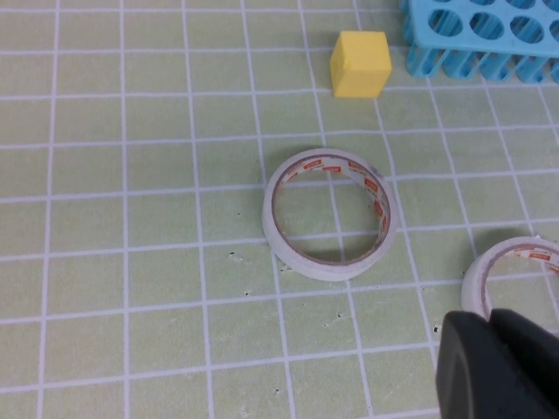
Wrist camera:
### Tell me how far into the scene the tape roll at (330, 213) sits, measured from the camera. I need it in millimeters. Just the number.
418

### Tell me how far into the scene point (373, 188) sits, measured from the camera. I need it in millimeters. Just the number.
421

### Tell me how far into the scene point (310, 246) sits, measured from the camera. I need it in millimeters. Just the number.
403

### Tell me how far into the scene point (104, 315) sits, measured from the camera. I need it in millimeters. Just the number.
359

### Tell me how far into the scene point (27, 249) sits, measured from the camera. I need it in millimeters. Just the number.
371

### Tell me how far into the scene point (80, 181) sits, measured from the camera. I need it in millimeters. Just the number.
400

